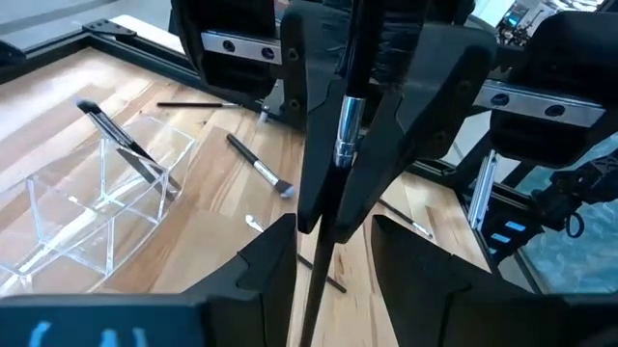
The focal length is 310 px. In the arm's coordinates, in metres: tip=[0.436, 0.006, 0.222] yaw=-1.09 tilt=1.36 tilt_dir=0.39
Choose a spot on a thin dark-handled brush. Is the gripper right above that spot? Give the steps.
Thin dark-handled brush: pixel (345, 135)
Spot straight below the gripper: (340, 231)
Error right in the image ≈ -0.013 m
Error up in the image ≈ 0.006 m
Image right, in the arm's axes = (cos(yaw), sin(yaw)) = (cos(-1.09), sin(-1.09)) = (0.462, -0.887)
Image up, in the arm's axes = (-sin(yaw), cos(yaw)) = (0.887, 0.462)
Move = error right * image right + error up * image up = -0.013 * (0.462, -0.887) + 0.006 * (0.887, 0.462) = (-0.001, 0.014) m
Goal = tip + move = (0.436, 0.006) + (-0.001, 0.014) = (0.435, 0.020) m
Distance to move = sqrt((-0.001)^2 + 0.014^2) = 0.014 m
Lined up (within 0.02 m)? 0.014 < 0.02, so yes
